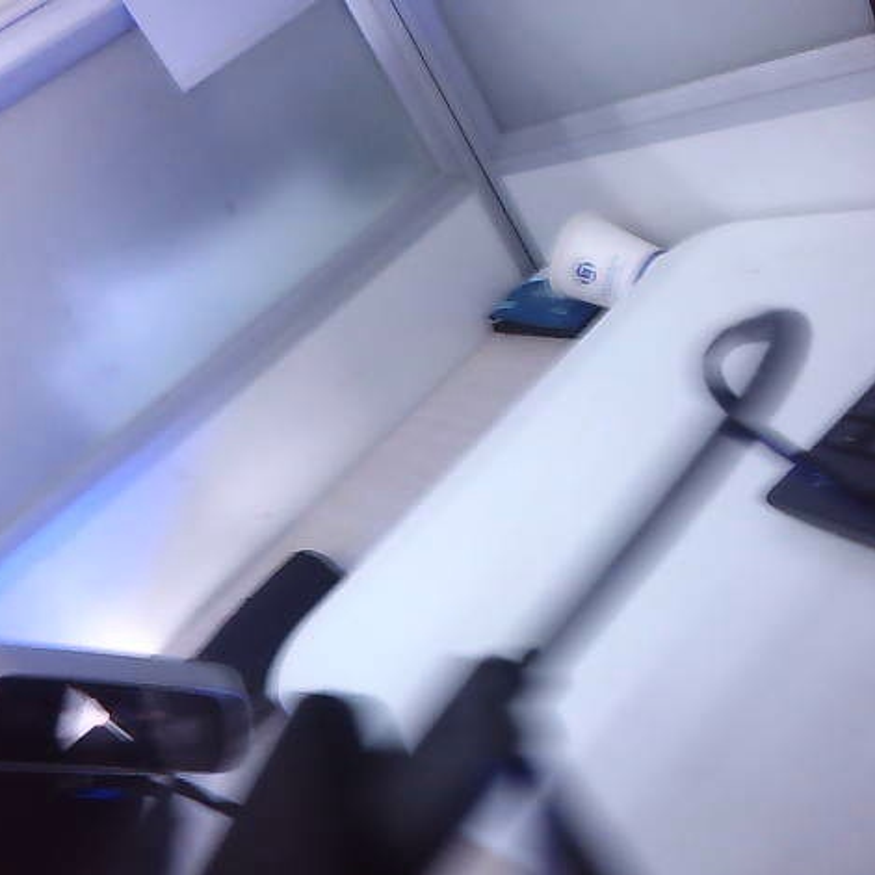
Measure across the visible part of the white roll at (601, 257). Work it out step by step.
True span ~ 6.5 cm
Edge pixels: (581, 298), (617, 227)
Span in the image = sqrt((617 - 581)**2 + (298 - 227)**2) = 80 px
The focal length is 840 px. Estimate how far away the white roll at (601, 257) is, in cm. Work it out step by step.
Depth = focal length * true span / span in the image = 840 * 6.5 / 80 = 68.2 cm
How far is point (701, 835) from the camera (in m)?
0.296
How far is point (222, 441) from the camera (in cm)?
71.2
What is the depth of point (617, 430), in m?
0.509
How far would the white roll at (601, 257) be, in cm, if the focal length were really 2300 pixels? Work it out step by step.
Depth = focal length * true span / span in the image = 2300 * 6.5 / 80 = 186.9 cm
